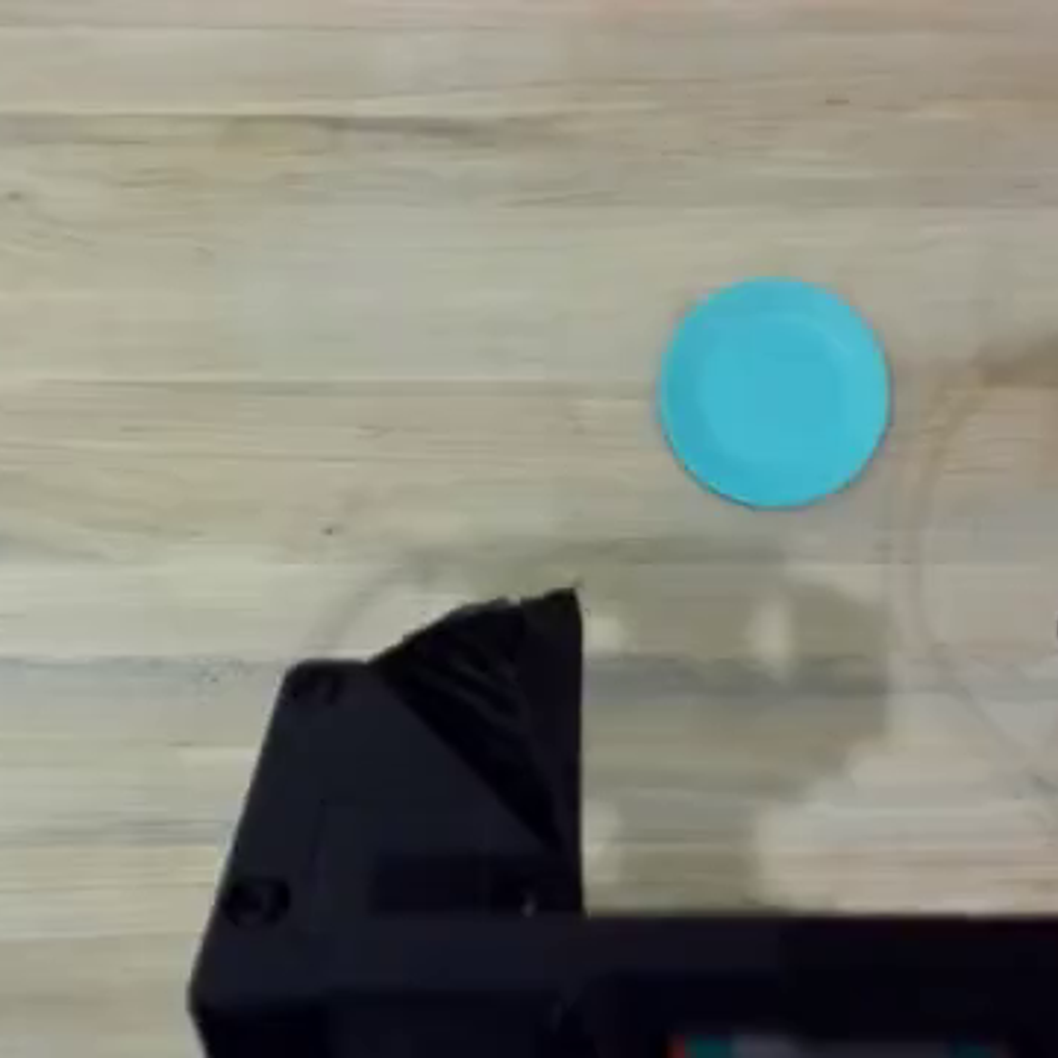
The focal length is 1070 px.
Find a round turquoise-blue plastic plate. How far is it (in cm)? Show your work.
Location: (777, 377)
Edges: (659, 393), (889, 393)
Apparent size = 889 - 659 = 230 px
Physical size ≈ 11.5 cm
Distance = focal length × physical size / apparent size = 1070 × 11.5 / 230 = 53.5 cm
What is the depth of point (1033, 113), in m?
0.55
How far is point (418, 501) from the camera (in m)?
0.54
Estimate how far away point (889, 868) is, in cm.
52.9
